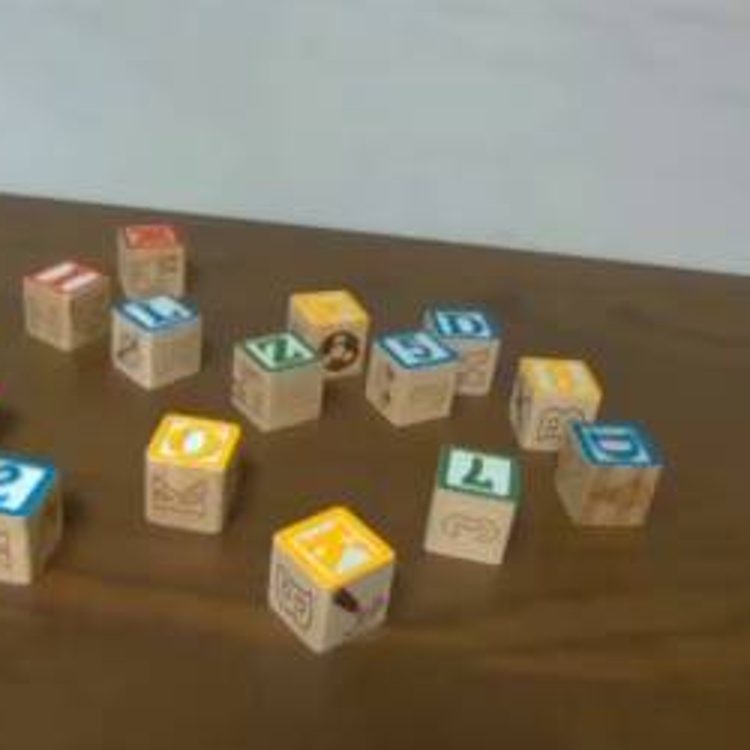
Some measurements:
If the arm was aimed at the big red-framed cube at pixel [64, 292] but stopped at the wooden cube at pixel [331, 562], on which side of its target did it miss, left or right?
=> Right.
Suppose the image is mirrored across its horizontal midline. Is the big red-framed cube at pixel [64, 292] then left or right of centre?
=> Left.
